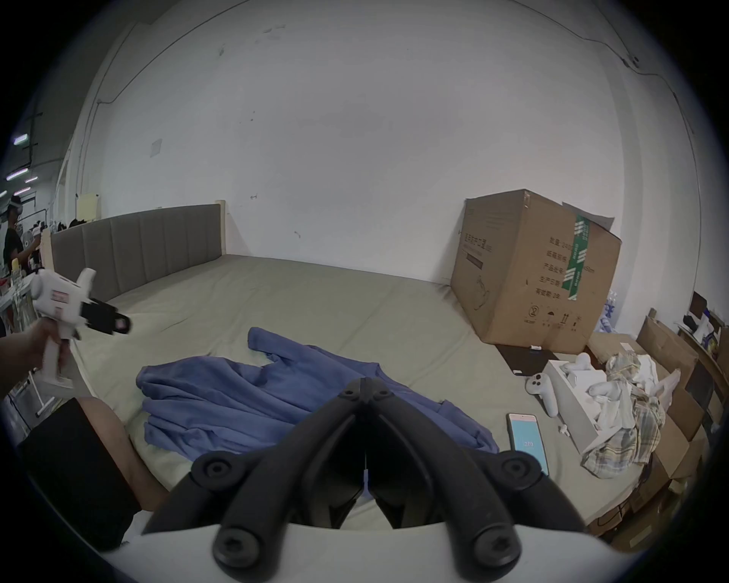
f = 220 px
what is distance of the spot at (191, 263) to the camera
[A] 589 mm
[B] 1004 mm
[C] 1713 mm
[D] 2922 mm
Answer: [B]
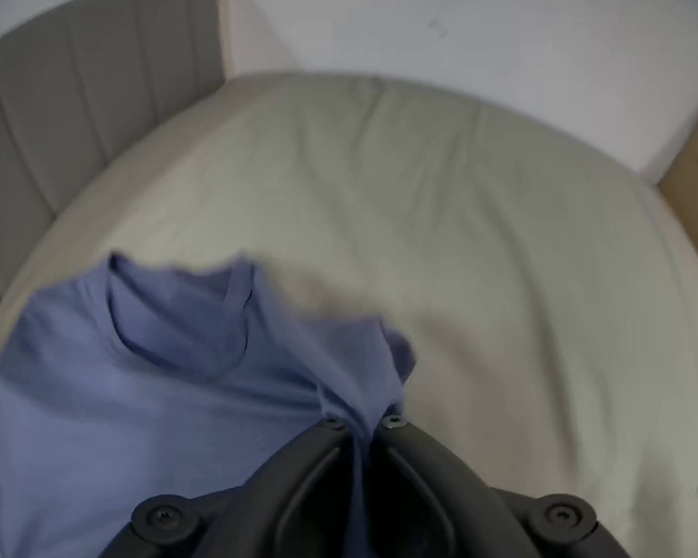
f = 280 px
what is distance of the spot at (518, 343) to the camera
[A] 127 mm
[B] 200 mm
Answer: [B]
